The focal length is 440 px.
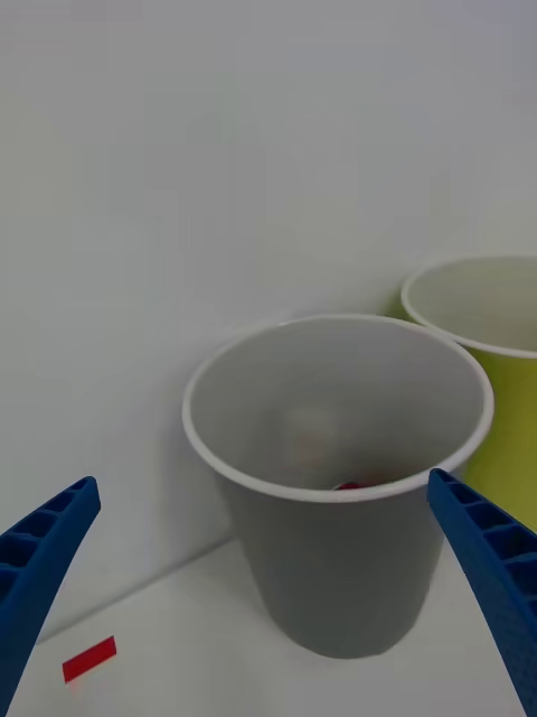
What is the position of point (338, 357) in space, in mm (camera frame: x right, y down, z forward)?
(64, -3, 395)

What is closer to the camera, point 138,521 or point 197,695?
point 197,695

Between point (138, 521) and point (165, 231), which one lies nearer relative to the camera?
point (165, 231)

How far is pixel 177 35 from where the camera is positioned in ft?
0.91

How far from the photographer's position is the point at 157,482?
0.40 meters

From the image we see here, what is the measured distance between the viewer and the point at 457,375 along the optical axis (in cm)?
31.7

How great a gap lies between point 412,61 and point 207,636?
527mm

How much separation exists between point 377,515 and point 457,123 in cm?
36.5

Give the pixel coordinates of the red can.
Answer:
(350, 485)

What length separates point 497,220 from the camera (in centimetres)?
47.3

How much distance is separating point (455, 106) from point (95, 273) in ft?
1.15

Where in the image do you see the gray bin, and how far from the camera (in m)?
[337, 571], 0.280 m

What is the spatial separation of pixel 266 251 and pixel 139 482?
23.0 cm

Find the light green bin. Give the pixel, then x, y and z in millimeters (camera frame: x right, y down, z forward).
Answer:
(515, 413), at (197, 42, 346)

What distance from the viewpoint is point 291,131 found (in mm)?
334

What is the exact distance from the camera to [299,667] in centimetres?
35.8

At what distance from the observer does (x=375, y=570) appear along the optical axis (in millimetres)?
283

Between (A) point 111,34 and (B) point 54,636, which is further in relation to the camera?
(B) point 54,636

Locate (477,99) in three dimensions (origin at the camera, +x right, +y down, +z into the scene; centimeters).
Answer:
(19.6, -24.4, 40.5)

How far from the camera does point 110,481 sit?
376 millimetres
